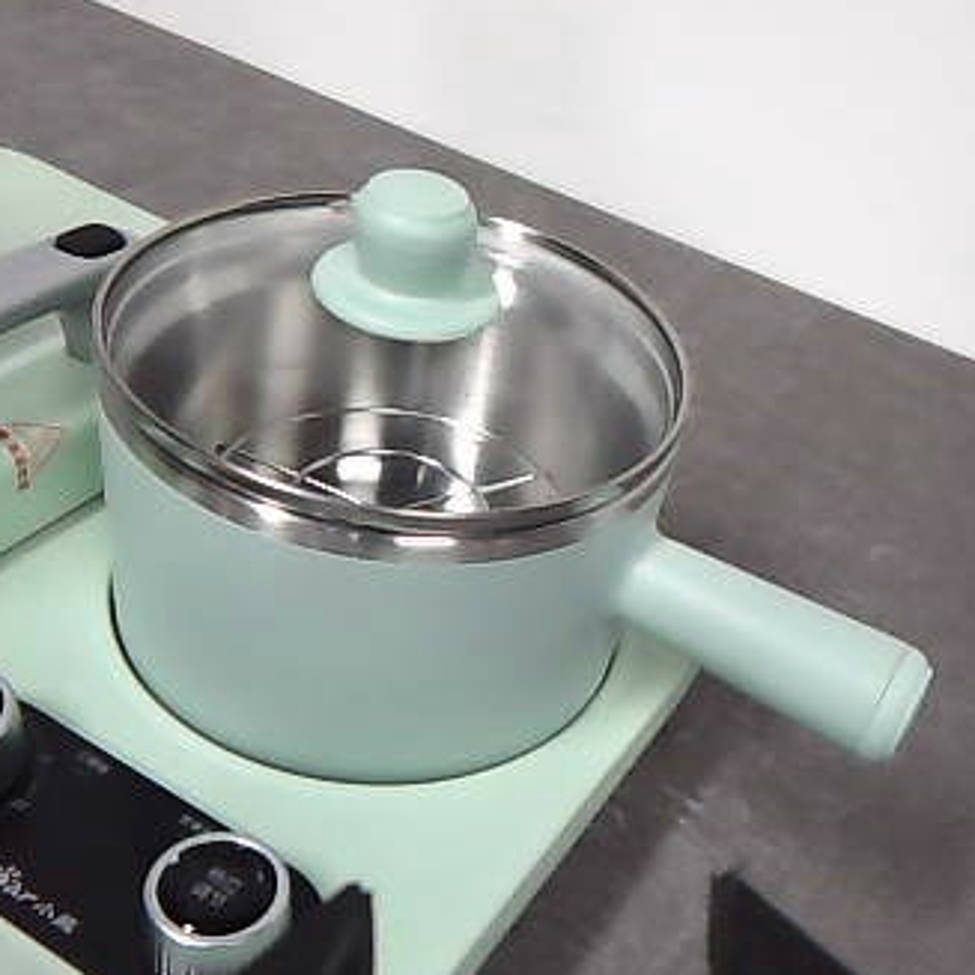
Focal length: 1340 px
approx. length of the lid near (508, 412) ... 15.3 centimeters
